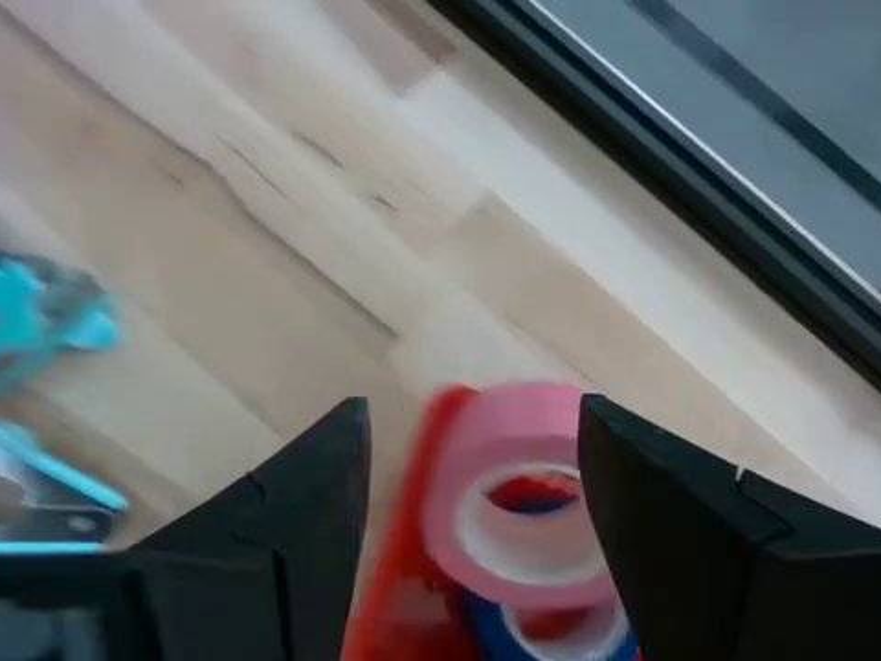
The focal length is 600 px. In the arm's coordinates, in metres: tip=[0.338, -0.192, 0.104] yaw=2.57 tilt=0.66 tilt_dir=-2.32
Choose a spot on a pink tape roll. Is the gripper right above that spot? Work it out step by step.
Pink tape roll: at (516, 500)
Spot straight below the gripper: (419, 471)
Offset right in the image: about 0.027 m
Offset up in the image: about -0.011 m
Image right, in the arm's axes = (cos(yaw), sin(yaw)) = (cos(2.57), sin(2.57)) = (-0.841, 0.541)
Image up, in the arm's axes = (-sin(yaw), cos(yaw)) = (-0.541, -0.841)
Move = offset right * image right + offset up * image up = 0.027 * (-0.841, 0.541) + (-0.011) * (-0.541, -0.841) = (-0.017, 0.024) m
Goal = tip + move = (0.338, -0.192) + (-0.017, 0.024) = (0.321, -0.168) m
Distance to move = sqrt((-0.017)^2 + 0.024^2) = 0.029 m
Lined up (within 0.02 m)? 0.029 >= 0.02, so no
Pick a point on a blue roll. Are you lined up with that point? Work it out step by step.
Blue roll: at (553, 632)
Spot straight below the gripper: (419, 471)
Offset right in the image: about 0.041 m
Offset up in the image: about -0.051 m
Image right, in the arm's axes = (cos(yaw), sin(yaw)) = (cos(2.57), sin(2.57)) = (-0.841, 0.541)
Image up, in the arm's axes = (-sin(yaw), cos(yaw)) = (-0.541, -0.841)
Move = offset right * image right + offset up * image up = 0.041 * (-0.841, 0.541) + (-0.051) * (-0.541, -0.841) = (-0.007, 0.065) m
Goal = tip + move = (0.338, -0.192) + (-0.007, 0.065) = (0.331, -0.127) m
Distance to move = sqrt((-0.007)^2 + 0.065^2) = 0.065 m
Lined up (within 0.02 m)? 0.065 >= 0.02, so no
